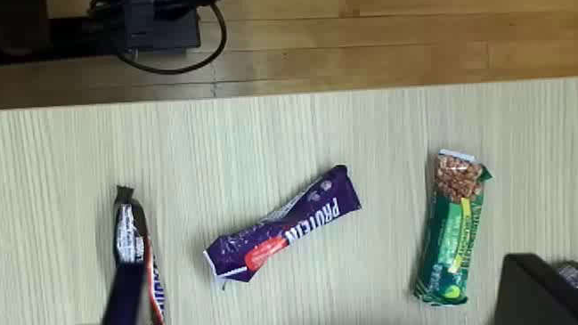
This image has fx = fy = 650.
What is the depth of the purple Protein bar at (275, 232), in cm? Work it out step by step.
True size ≈ 14.1 cm
Endpoints: (212, 272), (353, 186)
Size in pixels = sqrt((353 - 212)^2 + (272 - 186)^2) = 165 px
Distance = focal length * true size / size in pixels = 650 * 14.1 / 165 = 55.5 cm
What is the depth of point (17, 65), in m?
1.19
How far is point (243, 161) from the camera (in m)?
0.55
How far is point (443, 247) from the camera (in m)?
0.56
